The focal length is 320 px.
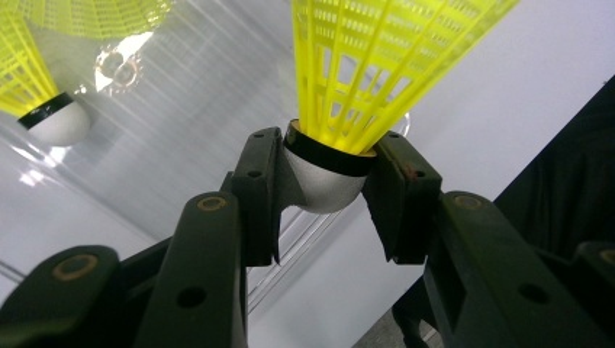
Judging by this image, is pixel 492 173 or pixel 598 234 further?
pixel 598 234

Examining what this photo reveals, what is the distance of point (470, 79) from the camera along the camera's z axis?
0.206 metres

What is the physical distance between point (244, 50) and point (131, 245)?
5.71 inches

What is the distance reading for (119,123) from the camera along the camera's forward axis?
0.617 ft

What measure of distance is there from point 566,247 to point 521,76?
190 mm

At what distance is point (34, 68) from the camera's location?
149 mm

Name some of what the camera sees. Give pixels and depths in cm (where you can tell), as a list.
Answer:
- tray (189, 93): 18.9 cm
- yellow shuttlecock (370, 65)

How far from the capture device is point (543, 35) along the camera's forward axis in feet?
0.671

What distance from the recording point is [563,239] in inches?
11.69

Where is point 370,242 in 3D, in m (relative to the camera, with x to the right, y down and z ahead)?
(0.044, 0.049, 0.223)

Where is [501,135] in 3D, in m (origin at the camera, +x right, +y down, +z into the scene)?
(0.134, -0.027, 0.216)

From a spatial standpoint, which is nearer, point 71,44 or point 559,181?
point 71,44

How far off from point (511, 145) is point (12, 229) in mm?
331

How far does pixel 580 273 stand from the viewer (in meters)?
0.062

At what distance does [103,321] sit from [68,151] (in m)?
0.180

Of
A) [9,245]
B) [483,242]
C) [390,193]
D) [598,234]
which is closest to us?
[483,242]

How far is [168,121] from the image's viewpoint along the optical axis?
0.626ft

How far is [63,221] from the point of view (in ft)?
0.646
